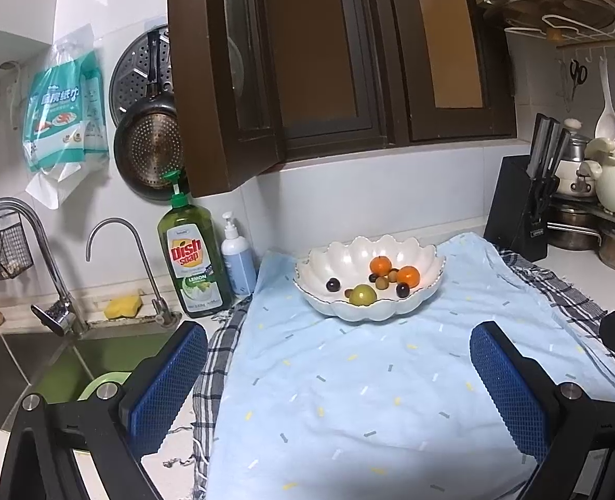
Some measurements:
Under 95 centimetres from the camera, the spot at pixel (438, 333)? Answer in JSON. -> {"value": true}
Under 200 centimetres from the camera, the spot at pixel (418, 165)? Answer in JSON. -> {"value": true}
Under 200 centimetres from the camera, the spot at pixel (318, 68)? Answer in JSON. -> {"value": true}
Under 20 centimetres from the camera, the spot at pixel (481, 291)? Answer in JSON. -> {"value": false}
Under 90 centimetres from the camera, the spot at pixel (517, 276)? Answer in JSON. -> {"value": true}
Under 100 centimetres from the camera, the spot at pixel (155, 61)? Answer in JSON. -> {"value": true}
